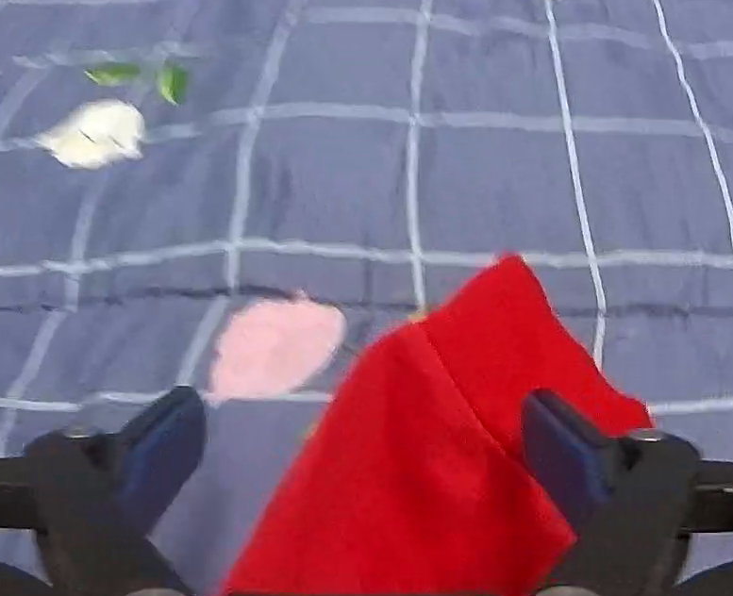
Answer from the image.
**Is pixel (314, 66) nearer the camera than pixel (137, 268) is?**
No.

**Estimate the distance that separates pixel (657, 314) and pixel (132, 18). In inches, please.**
11.9 inches.

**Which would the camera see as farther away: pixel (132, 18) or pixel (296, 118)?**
Pixel (132, 18).

